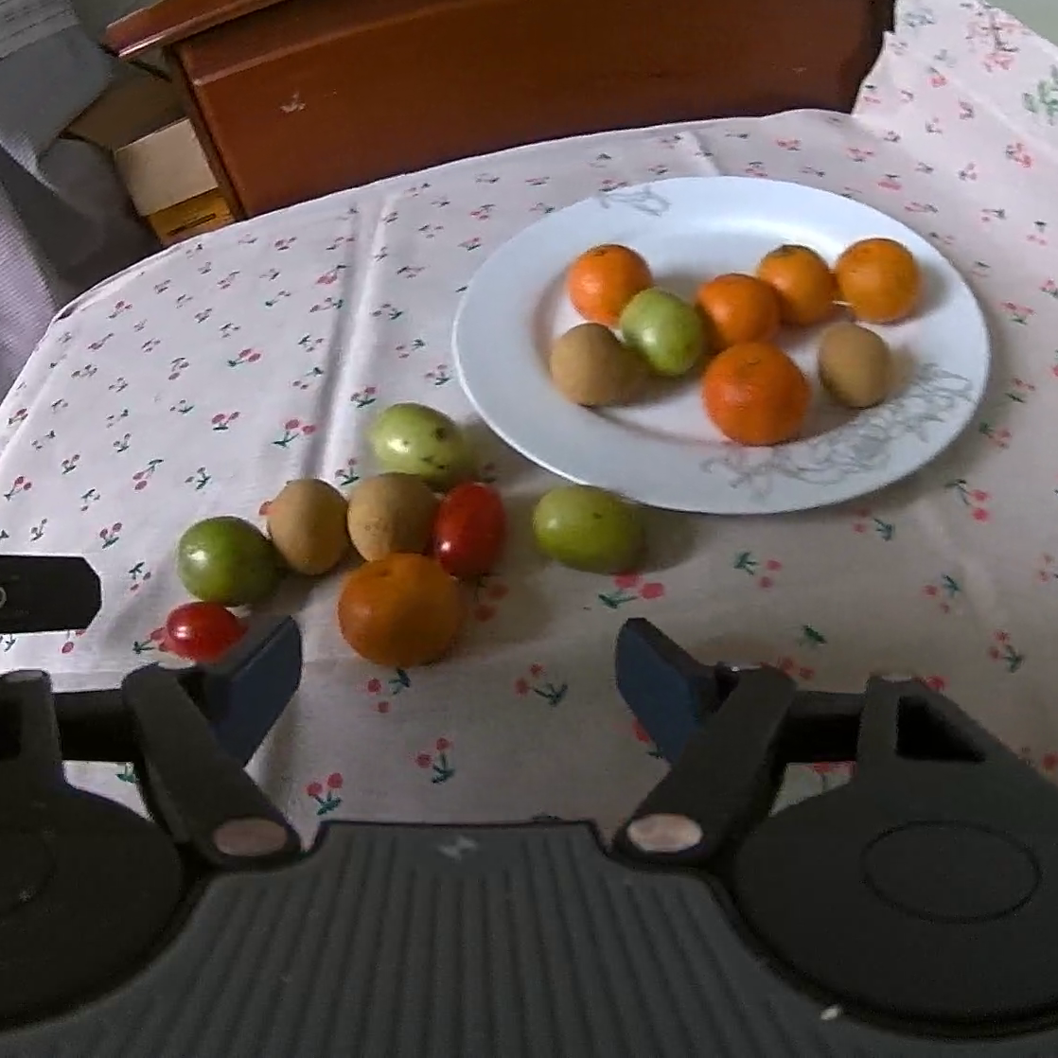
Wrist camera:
Would the green fruit at 584,526 be too wide for fingers opened to 5.3 cm? Answer in JSON.
Answer: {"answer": false}
To bring the orange at 757,394 to the green fruit at 584,526, is the motion to the right or to the left in the image? Answer in JSON.
Answer: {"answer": "left"}
